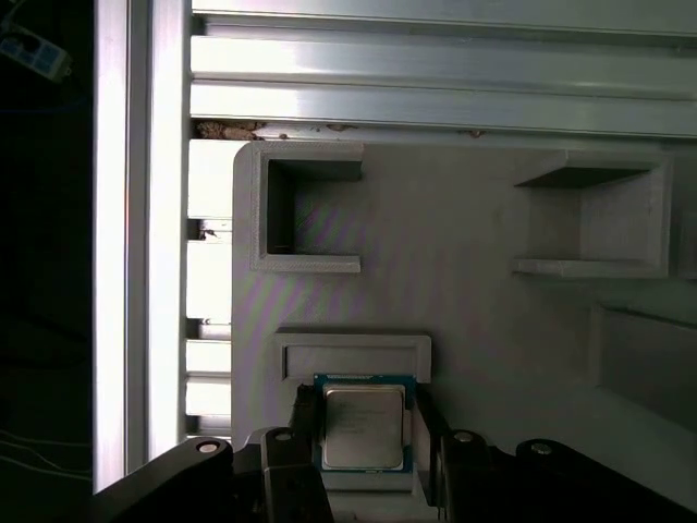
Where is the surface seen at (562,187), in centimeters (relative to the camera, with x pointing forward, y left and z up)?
(16.3, -8.2, 3.1)

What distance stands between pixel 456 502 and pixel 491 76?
154 mm

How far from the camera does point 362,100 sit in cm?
17.0

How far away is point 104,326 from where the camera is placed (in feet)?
0.563

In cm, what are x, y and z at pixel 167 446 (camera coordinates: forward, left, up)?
(17.7, 7.4, -7.3)

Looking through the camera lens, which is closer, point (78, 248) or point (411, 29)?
point (411, 29)

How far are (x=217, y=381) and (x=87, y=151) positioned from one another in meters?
1.018

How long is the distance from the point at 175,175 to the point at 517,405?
164mm

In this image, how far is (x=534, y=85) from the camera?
171mm

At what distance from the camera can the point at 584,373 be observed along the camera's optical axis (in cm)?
17.0

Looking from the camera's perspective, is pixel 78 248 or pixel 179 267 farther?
pixel 78 248

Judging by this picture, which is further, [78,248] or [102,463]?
[78,248]

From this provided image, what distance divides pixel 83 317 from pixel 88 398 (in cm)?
19.5

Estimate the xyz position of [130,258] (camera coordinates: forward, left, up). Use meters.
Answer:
(0.172, 0.086, 0.004)

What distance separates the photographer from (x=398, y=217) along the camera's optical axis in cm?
16.5

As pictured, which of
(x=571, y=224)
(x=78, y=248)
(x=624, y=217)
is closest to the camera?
(x=624, y=217)

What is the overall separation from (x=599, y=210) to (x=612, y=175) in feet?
0.059

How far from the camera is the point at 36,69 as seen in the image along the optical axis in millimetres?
964

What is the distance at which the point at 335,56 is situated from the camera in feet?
0.555

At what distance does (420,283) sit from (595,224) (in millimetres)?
67

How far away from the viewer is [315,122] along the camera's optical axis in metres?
0.171

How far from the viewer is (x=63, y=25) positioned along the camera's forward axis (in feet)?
3.160

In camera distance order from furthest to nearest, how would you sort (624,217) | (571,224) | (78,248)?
(78,248)
(571,224)
(624,217)
